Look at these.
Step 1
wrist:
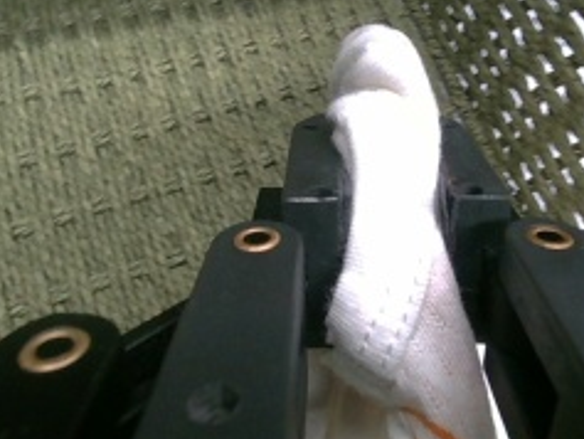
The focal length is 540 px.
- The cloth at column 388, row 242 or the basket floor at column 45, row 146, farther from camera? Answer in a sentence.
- My answer is the basket floor.
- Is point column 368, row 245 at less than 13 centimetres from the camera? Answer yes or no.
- yes
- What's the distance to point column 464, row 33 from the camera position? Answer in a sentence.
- Its depth is about 21.4 centimetres.
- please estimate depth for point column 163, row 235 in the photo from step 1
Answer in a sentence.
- That's 19.7 centimetres.
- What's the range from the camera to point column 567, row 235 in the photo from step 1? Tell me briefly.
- Approximately 7.6 centimetres.
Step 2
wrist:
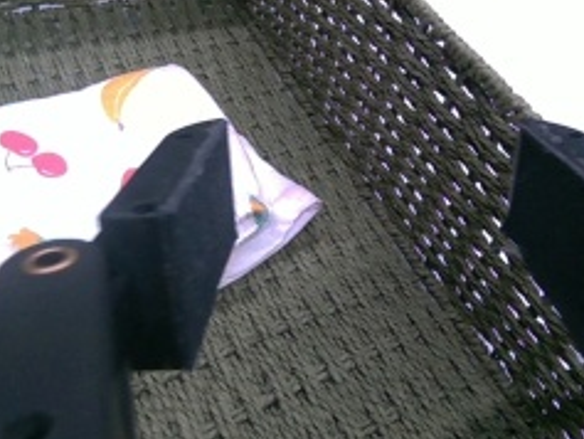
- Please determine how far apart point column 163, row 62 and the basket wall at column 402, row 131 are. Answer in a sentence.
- My estimate is 17.2 centimetres.
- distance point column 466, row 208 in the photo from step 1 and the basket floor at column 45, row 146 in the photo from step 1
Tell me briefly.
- ~16.6 centimetres
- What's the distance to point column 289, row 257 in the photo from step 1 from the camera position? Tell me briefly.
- Estimated at 7.6 centimetres.
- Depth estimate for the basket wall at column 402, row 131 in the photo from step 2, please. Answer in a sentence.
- The depth is 24.4 centimetres.
